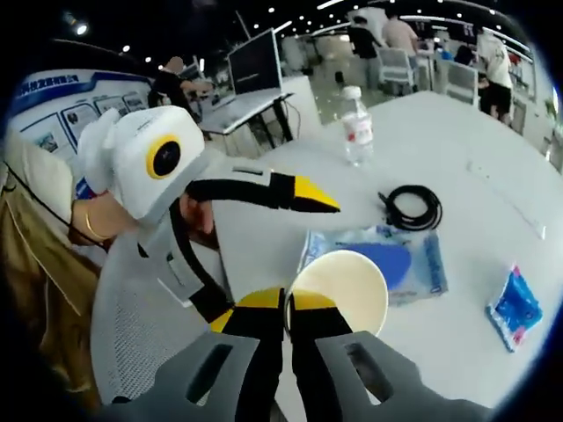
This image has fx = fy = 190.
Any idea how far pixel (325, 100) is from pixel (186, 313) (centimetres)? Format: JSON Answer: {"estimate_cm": 395.1}
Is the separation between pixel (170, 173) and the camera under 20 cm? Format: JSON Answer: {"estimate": true}
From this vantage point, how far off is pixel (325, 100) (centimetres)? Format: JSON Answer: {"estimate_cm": 327.9}
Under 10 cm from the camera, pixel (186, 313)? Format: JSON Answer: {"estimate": false}
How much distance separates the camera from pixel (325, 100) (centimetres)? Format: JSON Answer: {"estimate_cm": 329.3}
